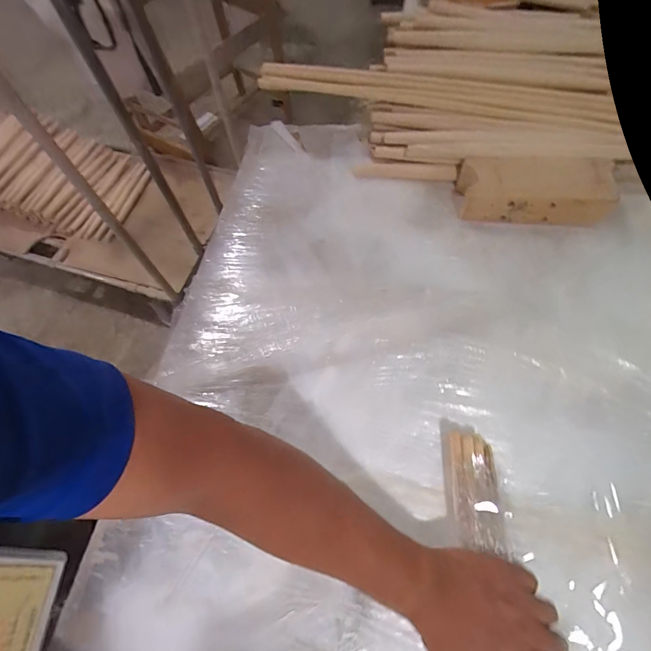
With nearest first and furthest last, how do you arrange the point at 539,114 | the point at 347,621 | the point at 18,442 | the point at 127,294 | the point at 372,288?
1. the point at 18,442
2. the point at 347,621
3. the point at 372,288
4. the point at 539,114
5. the point at 127,294

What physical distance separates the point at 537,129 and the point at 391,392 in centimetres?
48.2

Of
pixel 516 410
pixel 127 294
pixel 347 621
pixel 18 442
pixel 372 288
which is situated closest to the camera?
pixel 18 442

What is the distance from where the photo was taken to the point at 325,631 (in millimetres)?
389

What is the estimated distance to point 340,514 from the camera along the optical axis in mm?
317

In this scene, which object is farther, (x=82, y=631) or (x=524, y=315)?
(x=524, y=315)

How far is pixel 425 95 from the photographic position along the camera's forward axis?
0.621 meters

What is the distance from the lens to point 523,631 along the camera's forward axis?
0.329 meters

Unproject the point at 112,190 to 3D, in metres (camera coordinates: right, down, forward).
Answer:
(-0.800, -0.505, 1.433)

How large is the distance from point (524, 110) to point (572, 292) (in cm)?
31.5

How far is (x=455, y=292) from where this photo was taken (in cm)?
53.0

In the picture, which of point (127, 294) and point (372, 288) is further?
point (127, 294)

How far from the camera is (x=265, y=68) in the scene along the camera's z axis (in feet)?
1.993

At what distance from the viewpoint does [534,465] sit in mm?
446

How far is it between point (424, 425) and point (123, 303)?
1302 mm

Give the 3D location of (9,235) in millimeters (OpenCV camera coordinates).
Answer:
(-1175, -335, 1417)

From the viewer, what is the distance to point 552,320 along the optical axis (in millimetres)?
512

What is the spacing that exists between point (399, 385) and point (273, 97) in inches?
66.66

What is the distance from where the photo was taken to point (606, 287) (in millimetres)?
531

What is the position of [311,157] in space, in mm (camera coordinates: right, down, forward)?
(-23, -286, 651)

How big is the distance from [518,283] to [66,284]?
5.257ft

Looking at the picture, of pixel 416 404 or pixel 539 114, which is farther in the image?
pixel 539 114

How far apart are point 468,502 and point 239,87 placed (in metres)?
2.036
